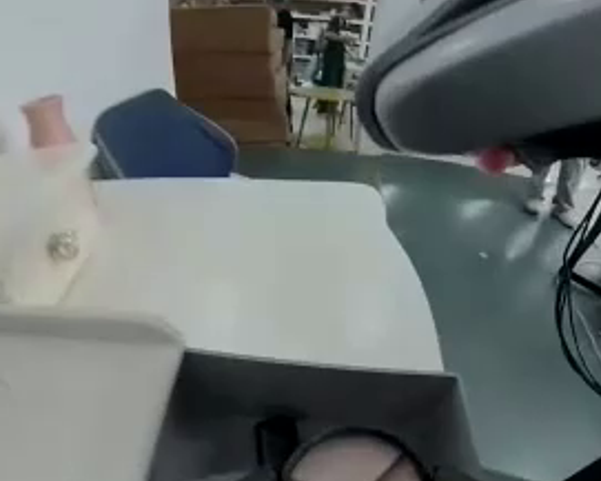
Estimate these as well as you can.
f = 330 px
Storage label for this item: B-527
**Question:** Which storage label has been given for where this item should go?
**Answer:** B-527

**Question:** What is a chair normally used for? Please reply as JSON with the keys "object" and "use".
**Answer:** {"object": "chair", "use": "sitting on"}

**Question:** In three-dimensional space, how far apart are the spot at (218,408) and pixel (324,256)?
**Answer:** 0.18 m.

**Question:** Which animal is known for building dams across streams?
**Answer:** The beaver

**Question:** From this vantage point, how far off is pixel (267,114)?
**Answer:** 2.65 m.

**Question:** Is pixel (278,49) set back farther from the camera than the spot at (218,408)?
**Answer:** Yes.

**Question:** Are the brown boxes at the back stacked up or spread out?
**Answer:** The brown boxes are stacked up.

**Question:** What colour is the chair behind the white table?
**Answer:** Dark blue

